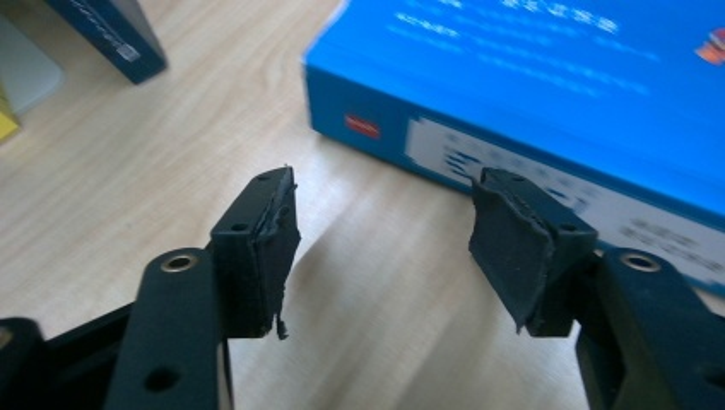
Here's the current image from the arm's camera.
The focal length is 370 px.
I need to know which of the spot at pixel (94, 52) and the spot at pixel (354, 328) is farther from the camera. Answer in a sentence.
Of the two, the spot at pixel (94, 52) and the spot at pixel (354, 328), the farther is the spot at pixel (94, 52).

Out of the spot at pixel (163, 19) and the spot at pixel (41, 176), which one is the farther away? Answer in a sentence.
Between the spot at pixel (41, 176) and the spot at pixel (163, 19), the one that lies farther from the camera is the spot at pixel (163, 19).

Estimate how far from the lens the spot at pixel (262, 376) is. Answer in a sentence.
The distance from the camera to the spot at pixel (262, 376) is 96 millimetres.

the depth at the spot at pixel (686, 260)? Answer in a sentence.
The spot at pixel (686, 260) lies at roughly 89 millimetres from the camera.

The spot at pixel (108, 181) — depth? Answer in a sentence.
Looking through the camera, the spot at pixel (108, 181) is about 129 millimetres away.

